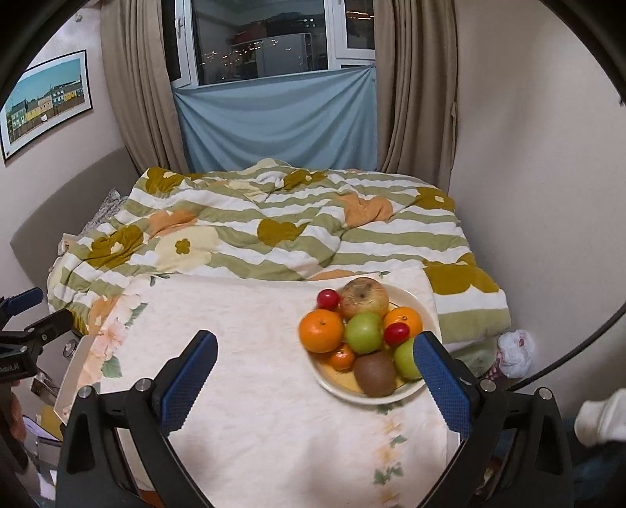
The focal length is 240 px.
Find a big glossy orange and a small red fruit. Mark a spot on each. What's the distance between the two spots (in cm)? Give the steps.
Big glossy orange: pixel (321, 330), depth ~ 28.4 cm
Small red fruit: pixel (396, 333), depth ~ 27.6 cm
Gap in the image plane ~ 9.3 cm
Depth gap = 28.4 - 27.6 = 0.8 cm
Distance = sqrt(gap in the image plane**2 + depth gap**2) = sqrt(9.3**2 + 0.8**2) = 9.3 cm
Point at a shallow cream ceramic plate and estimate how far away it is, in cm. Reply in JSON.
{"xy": [411, 299], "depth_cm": 35.3}
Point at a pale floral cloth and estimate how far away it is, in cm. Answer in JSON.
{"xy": [254, 352], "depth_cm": 33.9}
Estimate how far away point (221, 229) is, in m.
0.84
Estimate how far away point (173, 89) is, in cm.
107.5
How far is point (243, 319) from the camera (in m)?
0.38
